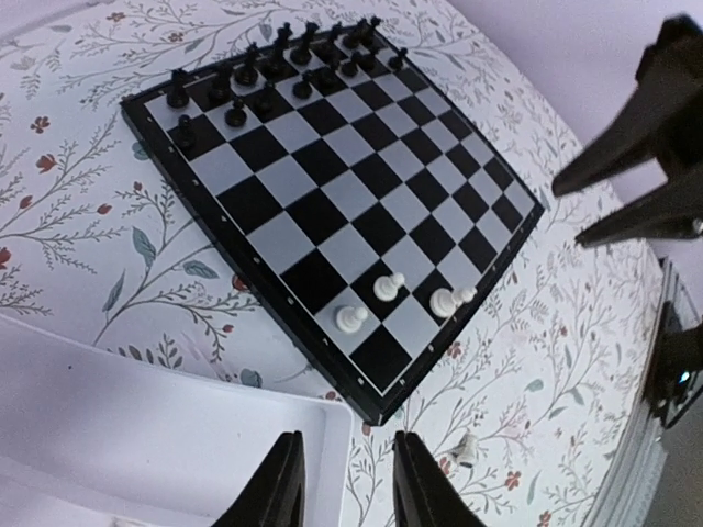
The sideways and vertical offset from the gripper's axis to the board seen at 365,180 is 1 cm right and 2 cm up.
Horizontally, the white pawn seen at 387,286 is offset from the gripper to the right.
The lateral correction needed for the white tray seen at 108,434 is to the left.
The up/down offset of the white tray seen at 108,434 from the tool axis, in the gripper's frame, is 7 cm down.
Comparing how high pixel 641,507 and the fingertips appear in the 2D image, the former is lower.
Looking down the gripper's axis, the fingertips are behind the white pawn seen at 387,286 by 14 cm.
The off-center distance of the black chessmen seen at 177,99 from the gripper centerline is 12 cm left.
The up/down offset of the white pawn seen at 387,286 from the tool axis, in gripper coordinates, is 3 cm down.
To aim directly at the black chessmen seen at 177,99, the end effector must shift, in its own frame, up.
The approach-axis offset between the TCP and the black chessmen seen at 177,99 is 19 cm.
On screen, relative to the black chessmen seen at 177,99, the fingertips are lower.
